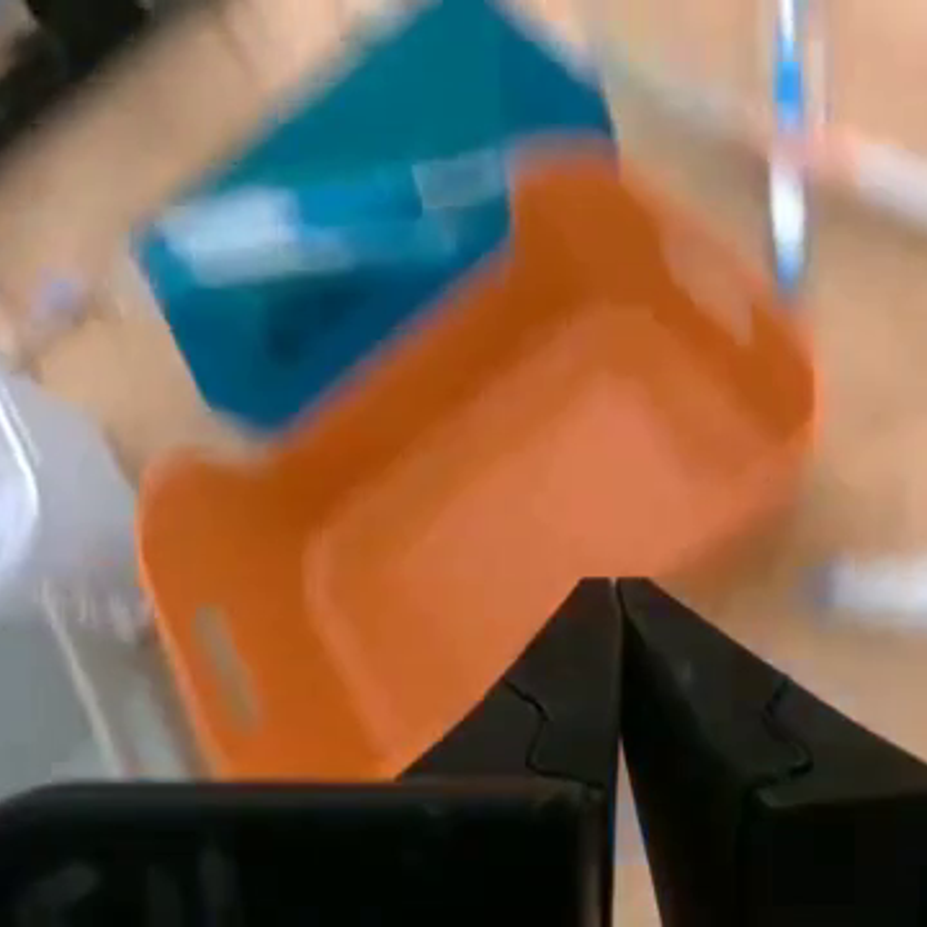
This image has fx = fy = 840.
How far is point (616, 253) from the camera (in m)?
0.29
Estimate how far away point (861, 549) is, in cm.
27.0
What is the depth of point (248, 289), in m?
0.34
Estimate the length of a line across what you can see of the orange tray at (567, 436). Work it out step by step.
Real size ≈ 20.9 cm
Edge pixels: (176, 670), (748, 271)
Apparent size = sqrt((748 - 176)^2 + (670 - 271)^2) = 697 px
